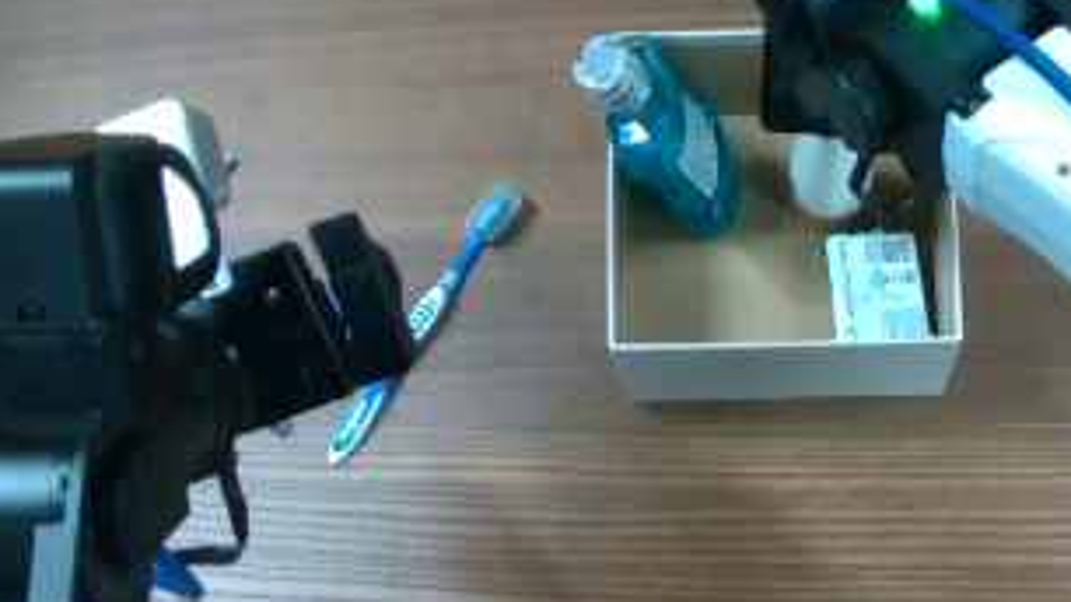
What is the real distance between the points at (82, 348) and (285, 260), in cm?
12.4
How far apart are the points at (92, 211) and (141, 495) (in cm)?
9.3
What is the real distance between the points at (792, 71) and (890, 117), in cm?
17.9
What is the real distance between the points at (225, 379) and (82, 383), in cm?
8.0
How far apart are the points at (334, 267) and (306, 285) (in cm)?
2.6
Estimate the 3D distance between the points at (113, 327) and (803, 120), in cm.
32.2
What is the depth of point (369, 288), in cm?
63.3
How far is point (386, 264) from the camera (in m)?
0.69
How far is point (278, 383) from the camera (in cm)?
62.4
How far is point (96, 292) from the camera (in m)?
0.50
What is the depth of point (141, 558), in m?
0.48
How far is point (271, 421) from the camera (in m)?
0.63
